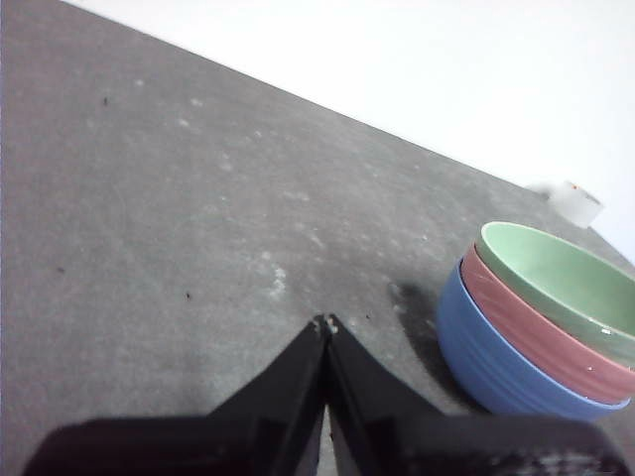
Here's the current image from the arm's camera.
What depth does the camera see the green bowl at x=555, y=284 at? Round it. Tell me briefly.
The camera is separated from the green bowl at x=555, y=284 by 40 cm.
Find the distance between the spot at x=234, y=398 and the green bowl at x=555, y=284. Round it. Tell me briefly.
The spot at x=234, y=398 and the green bowl at x=555, y=284 sit about 38 cm from each other.
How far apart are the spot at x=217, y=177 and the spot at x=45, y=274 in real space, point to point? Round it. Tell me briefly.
The distance from the spot at x=217, y=177 to the spot at x=45, y=274 is 20 cm.
